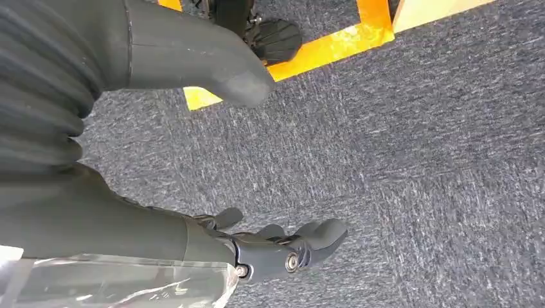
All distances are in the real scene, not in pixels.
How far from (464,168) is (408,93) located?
0.195m

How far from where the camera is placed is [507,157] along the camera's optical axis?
55.2 centimetres

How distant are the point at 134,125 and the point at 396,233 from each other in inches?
29.58

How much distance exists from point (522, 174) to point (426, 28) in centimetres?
35.0

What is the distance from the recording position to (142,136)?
0.800m

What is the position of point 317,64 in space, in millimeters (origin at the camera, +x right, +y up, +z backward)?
(103, 210, -636)

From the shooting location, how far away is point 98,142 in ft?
2.782

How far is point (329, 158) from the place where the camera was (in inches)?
25.76

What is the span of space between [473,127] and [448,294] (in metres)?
0.374

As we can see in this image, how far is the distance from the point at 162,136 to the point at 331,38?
0.516 meters

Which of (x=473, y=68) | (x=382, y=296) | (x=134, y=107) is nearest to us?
(x=473, y=68)

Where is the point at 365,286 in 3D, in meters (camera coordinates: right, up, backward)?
(0.224, -0.317, -0.669)

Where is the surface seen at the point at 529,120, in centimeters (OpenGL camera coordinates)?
(49.8, 7.0, -53.5)

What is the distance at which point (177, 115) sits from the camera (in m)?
0.758

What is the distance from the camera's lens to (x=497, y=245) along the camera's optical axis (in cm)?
57.8

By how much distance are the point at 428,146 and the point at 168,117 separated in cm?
65.2

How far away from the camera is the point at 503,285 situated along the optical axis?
0.585 m

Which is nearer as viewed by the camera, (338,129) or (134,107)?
(338,129)

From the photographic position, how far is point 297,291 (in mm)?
723

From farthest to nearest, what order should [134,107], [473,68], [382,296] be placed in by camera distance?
[134,107] → [382,296] → [473,68]

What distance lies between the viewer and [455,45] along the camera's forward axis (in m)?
0.553

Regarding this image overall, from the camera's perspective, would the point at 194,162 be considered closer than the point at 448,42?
No
